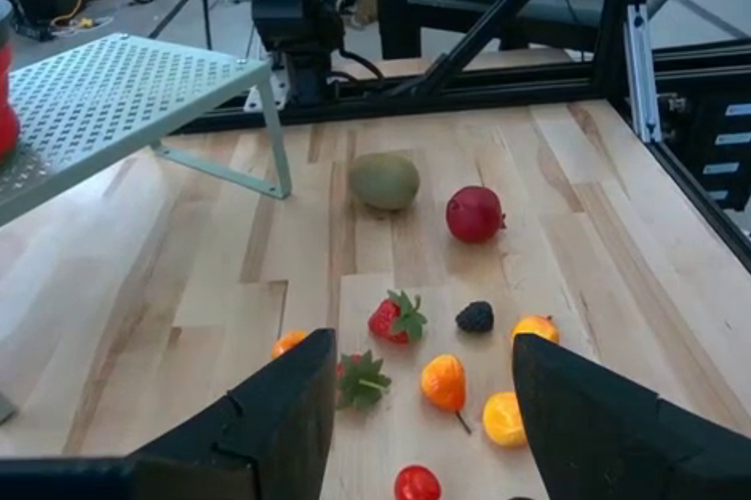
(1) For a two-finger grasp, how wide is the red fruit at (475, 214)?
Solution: 0.046 m.
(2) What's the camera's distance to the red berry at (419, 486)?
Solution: 0.273 m.
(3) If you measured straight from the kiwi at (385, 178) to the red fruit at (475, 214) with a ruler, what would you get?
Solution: 0.092 m.
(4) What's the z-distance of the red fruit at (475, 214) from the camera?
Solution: 0.423 m.
